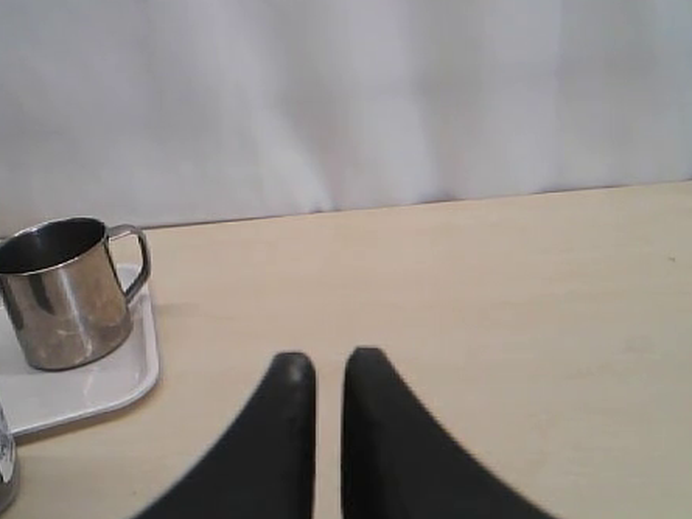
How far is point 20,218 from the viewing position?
31.05 inches

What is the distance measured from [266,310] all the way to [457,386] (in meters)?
0.181

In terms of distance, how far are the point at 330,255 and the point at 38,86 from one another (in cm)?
32.5

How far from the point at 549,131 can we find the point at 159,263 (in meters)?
0.391

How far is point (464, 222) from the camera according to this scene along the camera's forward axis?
2.383 feet

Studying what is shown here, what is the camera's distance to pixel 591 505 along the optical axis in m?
0.396

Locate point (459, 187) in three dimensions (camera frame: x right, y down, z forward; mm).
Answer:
(113, -72, 771)

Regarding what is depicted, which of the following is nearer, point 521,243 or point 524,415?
point 524,415

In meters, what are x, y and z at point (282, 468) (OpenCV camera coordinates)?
(-0.007, 0.022, 0.081)

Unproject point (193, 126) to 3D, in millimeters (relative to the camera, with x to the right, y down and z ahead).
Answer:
(-149, -130, 737)

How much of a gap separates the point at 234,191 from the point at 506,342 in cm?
34.8

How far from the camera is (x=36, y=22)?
0.687 m

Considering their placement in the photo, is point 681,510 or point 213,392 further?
point 213,392

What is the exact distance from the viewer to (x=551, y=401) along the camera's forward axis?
1.556 ft

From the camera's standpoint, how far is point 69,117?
73.2 centimetres

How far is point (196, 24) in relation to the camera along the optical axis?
688mm

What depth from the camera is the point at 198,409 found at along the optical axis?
0.499 m

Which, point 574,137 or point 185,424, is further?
point 574,137

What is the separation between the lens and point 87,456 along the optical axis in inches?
18.37

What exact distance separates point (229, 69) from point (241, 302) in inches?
9.10

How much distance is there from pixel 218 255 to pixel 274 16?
226 mm

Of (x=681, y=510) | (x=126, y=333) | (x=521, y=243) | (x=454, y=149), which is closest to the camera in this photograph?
(x=681, y=510)

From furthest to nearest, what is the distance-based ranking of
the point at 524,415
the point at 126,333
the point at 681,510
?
1. the point at 126,333
2. the point at 524,415
3. the point at 681,510
